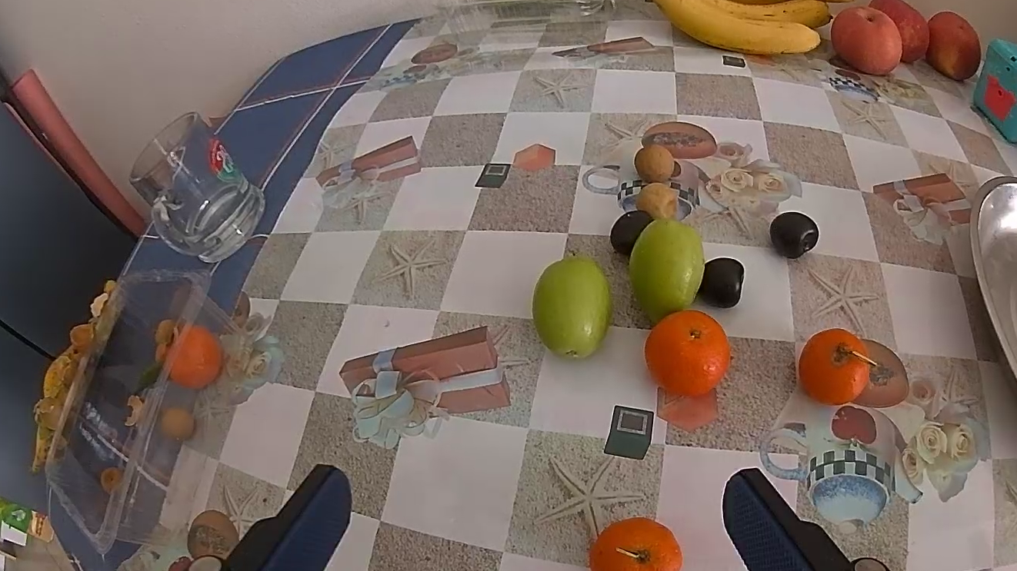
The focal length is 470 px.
Operator: Moving the center of a region of interest from the green fruit located at 573,289 over to the tangerine located at 834,369, is the horizontal move to the right or left?
Robot: right
Operator: From the camera's view, the tangerine located at 834,369 is not on which side of the green fruit located at 573,289: right or left?
Robot: left
